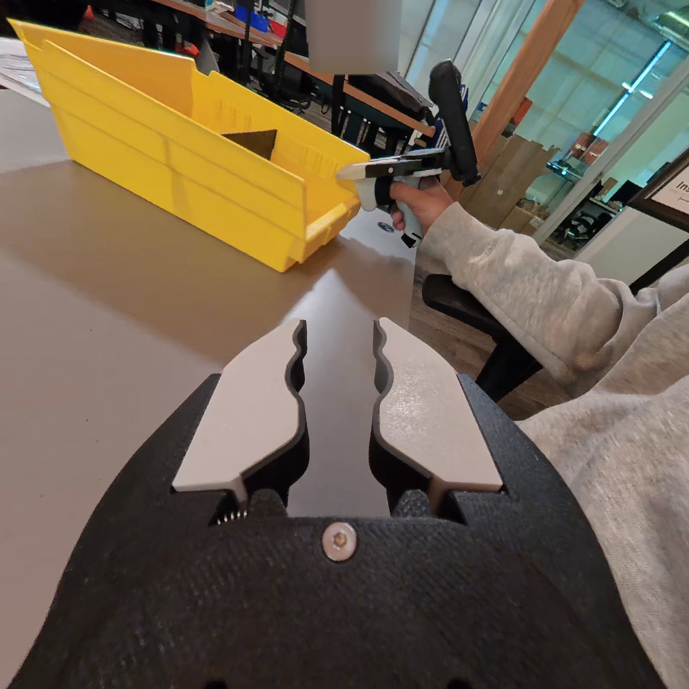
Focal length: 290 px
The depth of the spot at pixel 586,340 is 34 cm.
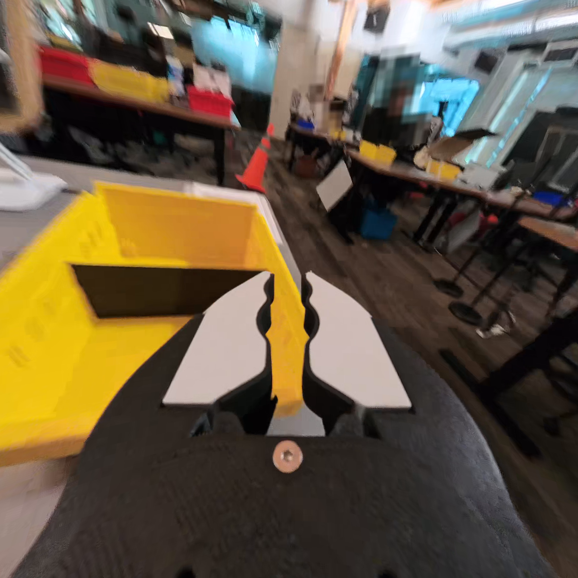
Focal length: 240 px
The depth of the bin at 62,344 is 21 cm.
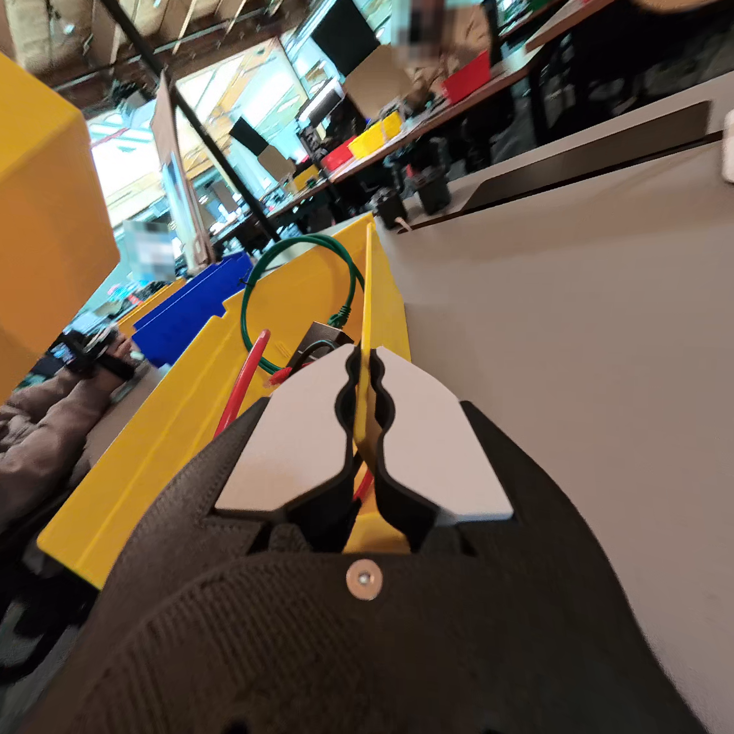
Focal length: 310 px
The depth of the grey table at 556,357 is 21 cm.
